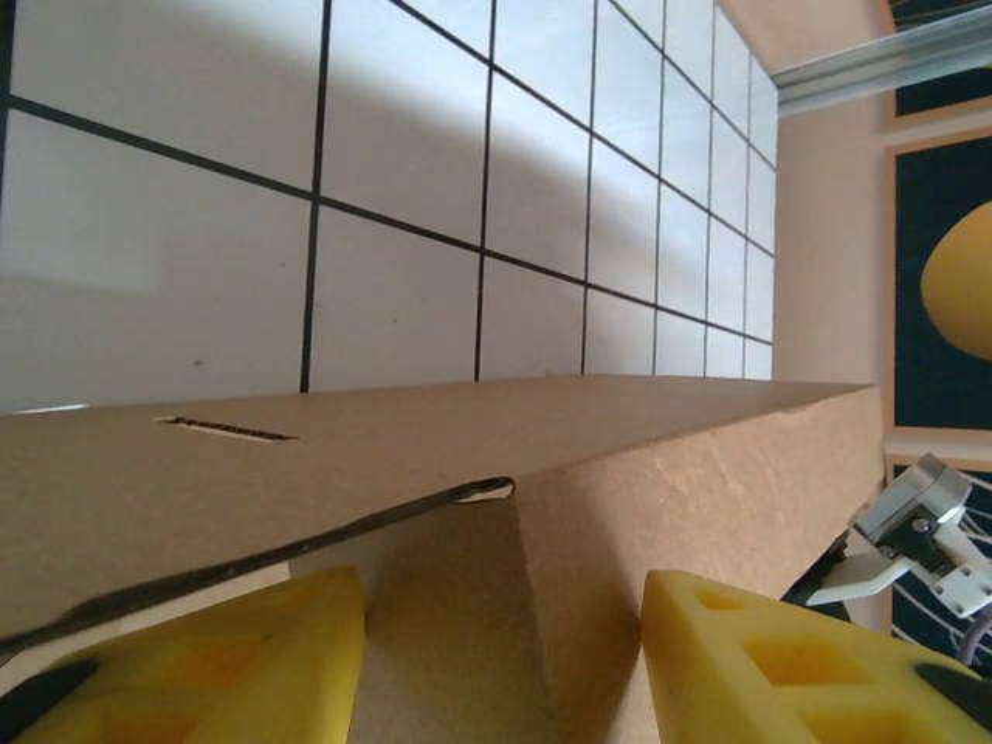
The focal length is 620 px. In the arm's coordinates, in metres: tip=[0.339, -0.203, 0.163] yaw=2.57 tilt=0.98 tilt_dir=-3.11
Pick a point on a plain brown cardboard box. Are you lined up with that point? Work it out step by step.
Plain brown cardboard box: pixel (504, 600)
Going straight down, the gripper lands at: (502, 598)
Gap right in the image ≈ -0.010 m
Gap up in the image ≈ 0.004 m
Image right, in the arm's axes = (cos(yaw), sin(yaw)) = (cos(2.57), sin(2.57)) = (-0.841, 0.541)
Image up, in the arm's axes = (-sin(yaw), cos(yaw)) = (-0.541, -0.841)
Move = gap right * image right + gap up * image up = -0.010 * (-0.841, 0.541) + 0.004 * (-0.541, -0.841) = (0.006, -0.009) m
Target = tip + move = (0.339, -0.203) + (0.006, -0.009) = (0.345, -0.212) m
Length of the move = sqrt(0.006^2 + (-0.009)^2) = 0.011 m
Lined up (within 0.02 m)? 0.011 < 0.02, so yes
